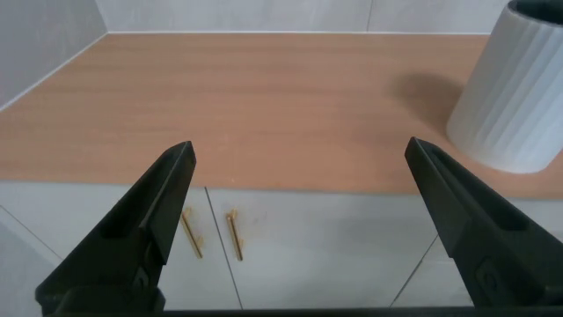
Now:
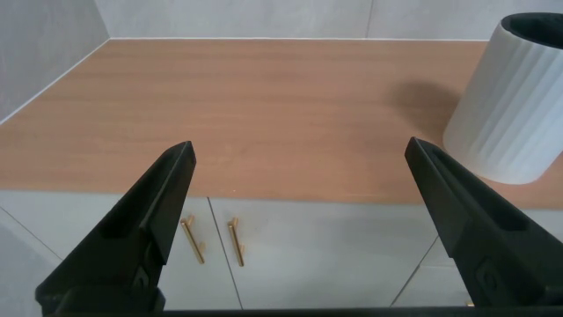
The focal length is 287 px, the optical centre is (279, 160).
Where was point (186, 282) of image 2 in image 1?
[184, 278]
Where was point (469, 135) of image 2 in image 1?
[473, 123]
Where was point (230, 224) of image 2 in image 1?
[229, 216]
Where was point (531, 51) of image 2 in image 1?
[540, 32]
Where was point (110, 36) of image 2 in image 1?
[108, 30]
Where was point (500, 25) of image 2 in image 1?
[506, 8]
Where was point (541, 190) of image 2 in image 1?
[548, 181]
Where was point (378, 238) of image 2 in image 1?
[380, 231]
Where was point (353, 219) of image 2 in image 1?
[354, 211]
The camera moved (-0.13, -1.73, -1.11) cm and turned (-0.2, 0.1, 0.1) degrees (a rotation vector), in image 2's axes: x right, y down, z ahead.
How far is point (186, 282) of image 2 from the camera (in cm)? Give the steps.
In image 1: (184, 278)
Lens distortion: small
Without the rotation = (184, 278) rotated by (0.2, -0.1, -0.1) degrees = (184, 277)
Disparity in y = 277 - 282 = -5 px, too small to triangulate
Depth by eye ~ 73.0 cm
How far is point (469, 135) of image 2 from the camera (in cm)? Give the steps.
In image 1: (473, 123)
Lens distortion: small
Without the rotation = (473, 123) rotated by (0.2, -0.1, -0.1) degrees = (472, 122)
Disparity in y = 122 - 135 = -13 px
Pixels from centre = 122 - 160 = -38 px
Depth = (focal length * move down - pixels from centre * move ahead) / disparity = (287 * (-1.73) - (-38) * (-1.11)) / (-13) = (-496.51 - 42.18) / (-13) = -538.69 / (-13) = 41.4 cm
